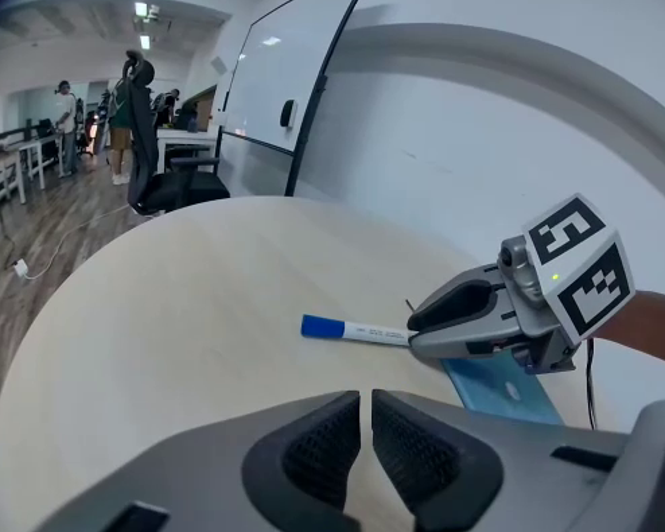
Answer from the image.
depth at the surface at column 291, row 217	448 millimetres
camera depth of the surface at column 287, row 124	809 millimetres
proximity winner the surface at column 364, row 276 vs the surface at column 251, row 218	The surface at column 364, row 276
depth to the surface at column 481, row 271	185 millimetres
